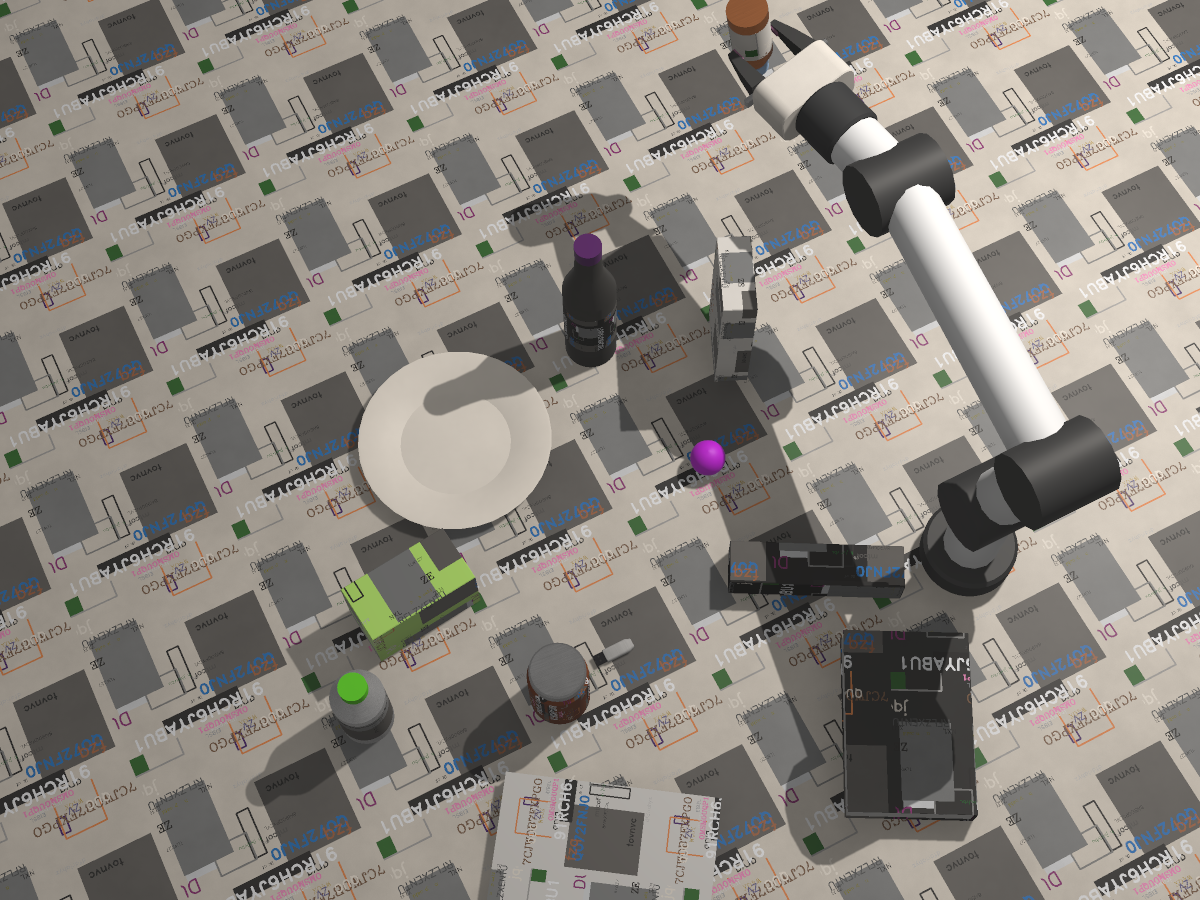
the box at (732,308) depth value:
6 ft
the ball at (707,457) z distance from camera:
7 ft
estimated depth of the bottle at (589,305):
6 ft
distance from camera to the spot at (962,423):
7 ft
